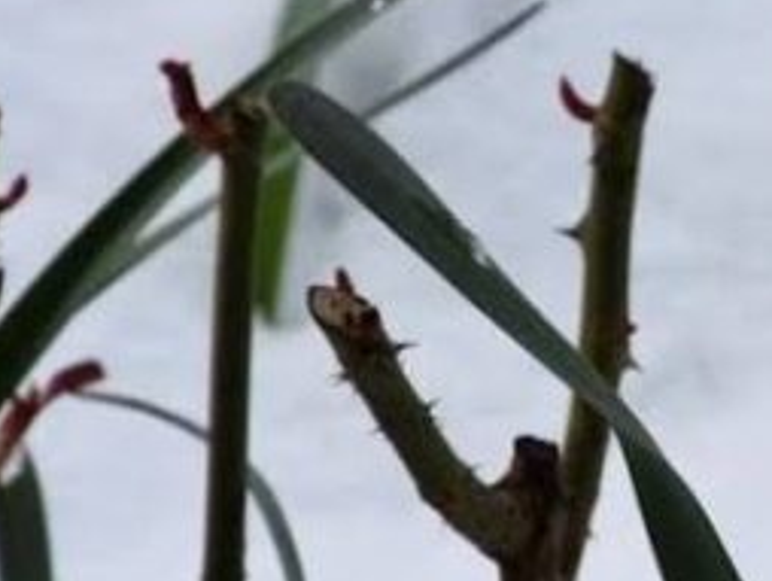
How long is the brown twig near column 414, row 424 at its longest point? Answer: 0.056 m
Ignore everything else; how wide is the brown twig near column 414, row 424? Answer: 0.008 m
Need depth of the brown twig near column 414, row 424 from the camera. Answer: 0.700 m
